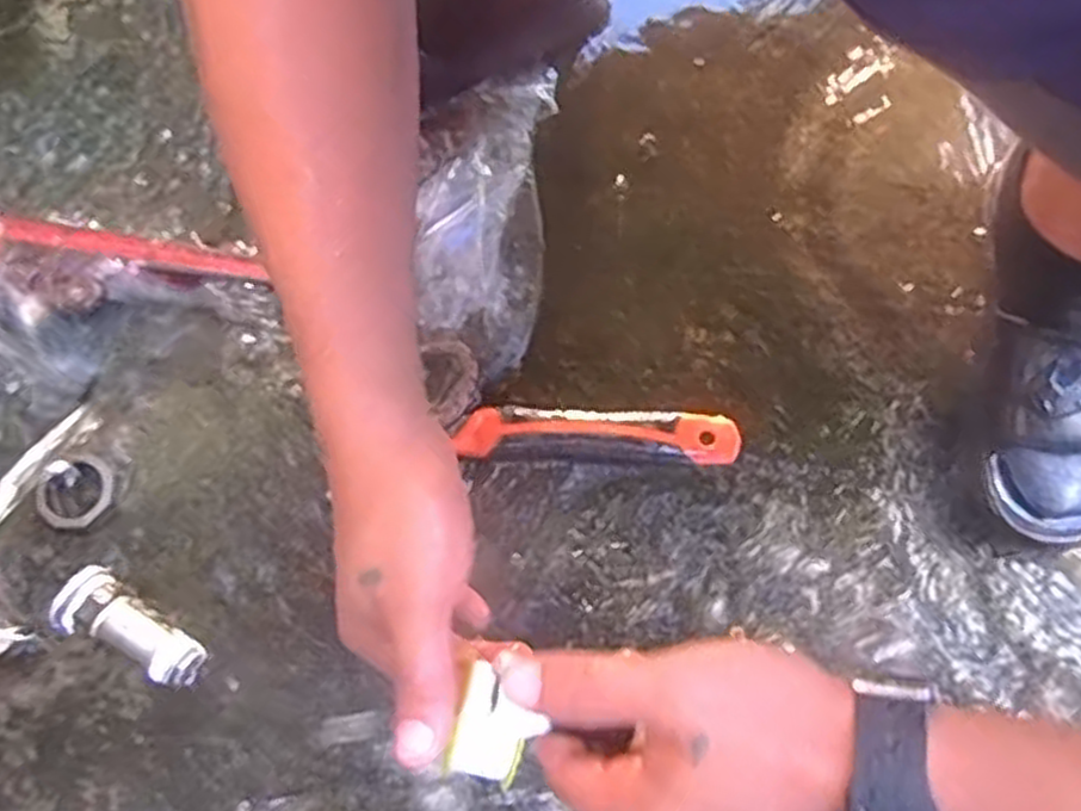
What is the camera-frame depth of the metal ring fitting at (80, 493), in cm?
54.7
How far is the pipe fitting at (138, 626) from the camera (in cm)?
51.7
